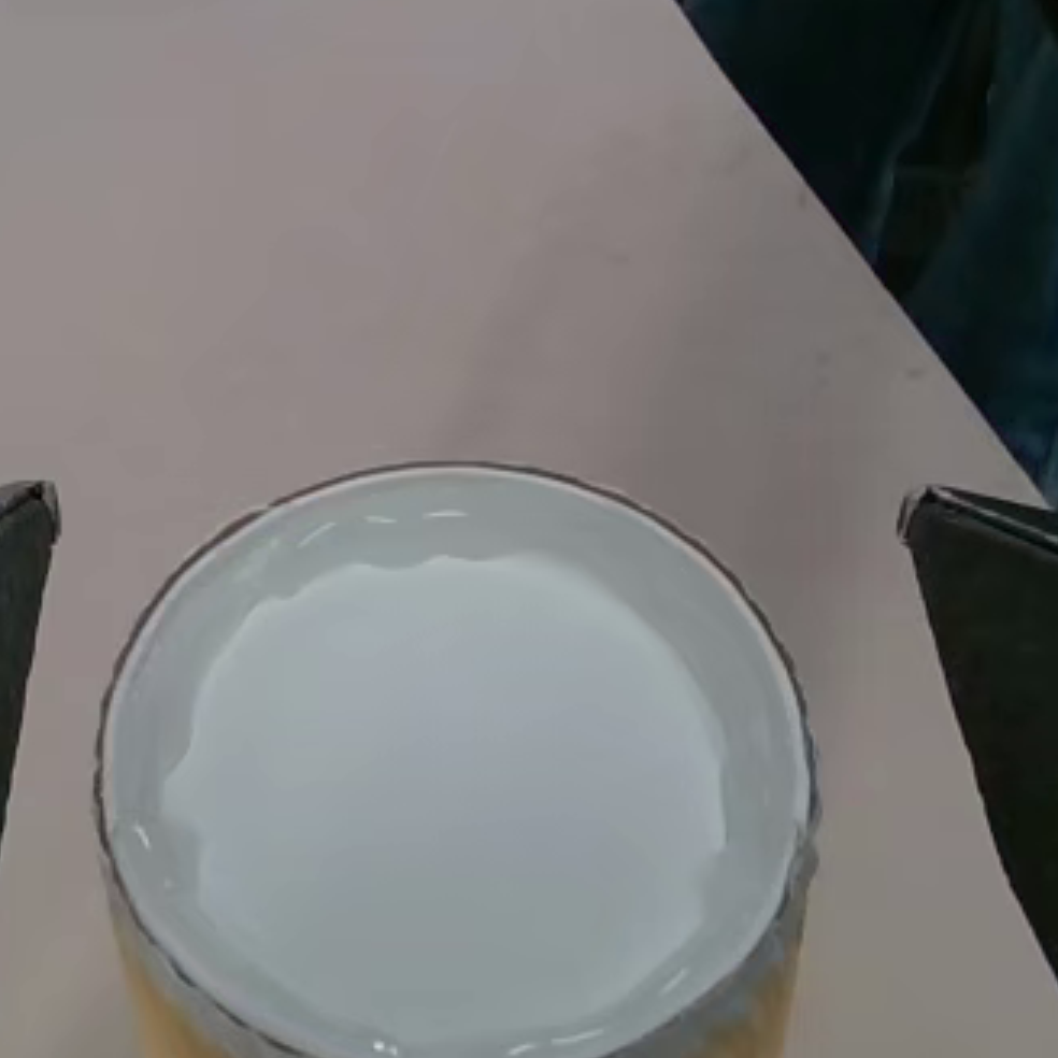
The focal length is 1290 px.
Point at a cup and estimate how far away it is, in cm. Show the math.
Location: (453, 798)
Edges: (101, 838), (811, 838)
Size in the image = 811 - 101 = 710 px
Actual size: about 4.2 cm
Depth = focal length * actual size / size in the image = 1290 * 4.2 / 710 = 7.6 cm
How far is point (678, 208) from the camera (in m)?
0.420
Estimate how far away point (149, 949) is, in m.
0.073
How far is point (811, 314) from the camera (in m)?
0.374
